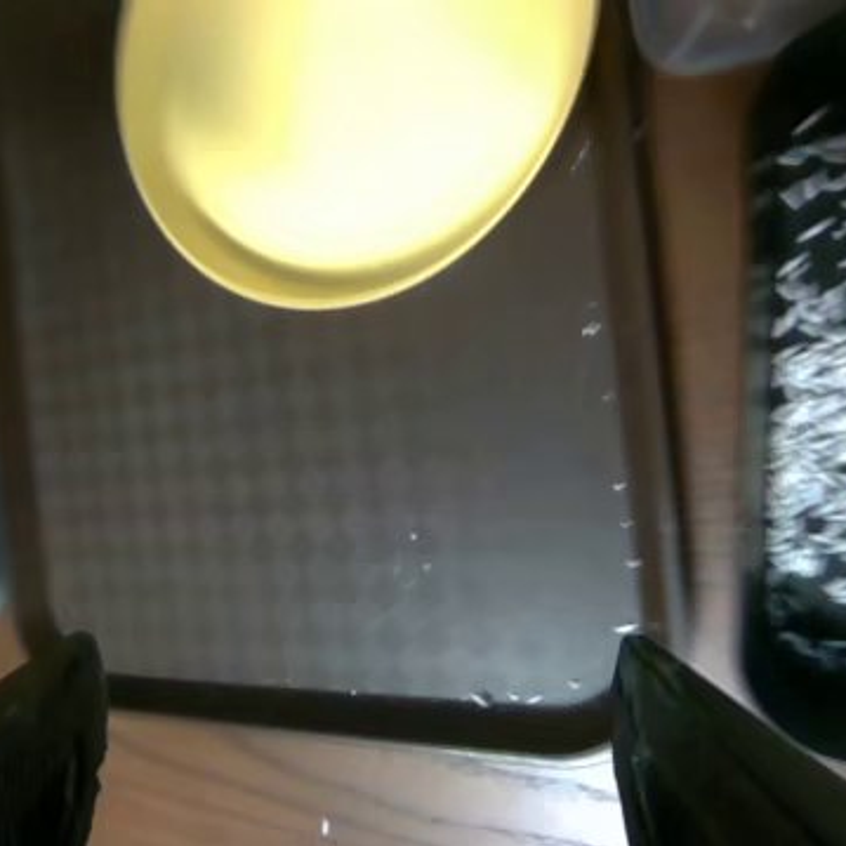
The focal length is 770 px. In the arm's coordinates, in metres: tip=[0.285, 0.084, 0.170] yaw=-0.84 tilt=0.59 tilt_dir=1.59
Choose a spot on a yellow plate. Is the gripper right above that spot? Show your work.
Yellow plate: at (342, 126)
Where the gripper would land: (594, 502)
Offset right in the picture ≈ -0.093 m
Offset up in the picture ≈ 0.134 m
Picture right, in the arm's axes = (cos(yaw), sin(yaw)) = (cos(-0.84), sin(-0.84)) = (0.667, -0.745)
Picture up, in the arm's axes = (-sin(yaw), cos(yaw)) = (0.745, 0.667)
Move = offset right · picture right + offset up · picture up = -0.093 · (0.667, -0.745) + 0.134 · (0.745, 0.667) = (0.038, 0.159) m
Target = tip + move = (0.285, 0.084) + (0.038, 0.159) = (0.323, 0.243) m
Length of the move = √(0.038² + 0.159²) = 0.163 m
Lined up (within 0.02 m)? 0.163 ≥ 0.02, so no
